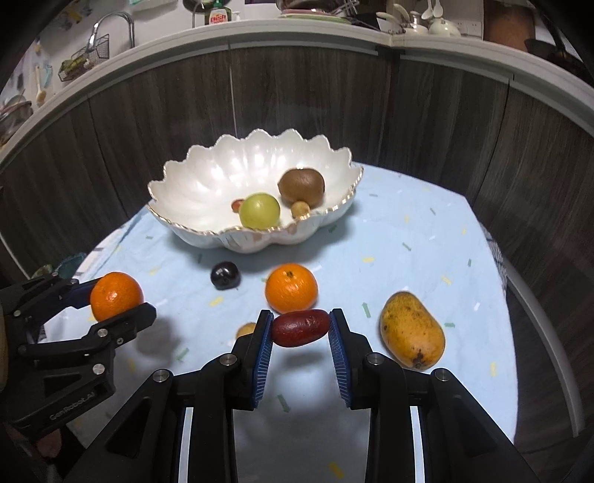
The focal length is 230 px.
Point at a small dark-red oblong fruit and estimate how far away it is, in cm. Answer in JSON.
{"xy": [300, 328], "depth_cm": 10.9}
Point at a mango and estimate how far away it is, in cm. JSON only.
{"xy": [412, 330], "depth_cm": 15.4}
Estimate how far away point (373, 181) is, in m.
0.381
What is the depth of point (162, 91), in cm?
37.0
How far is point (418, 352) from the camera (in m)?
0.142
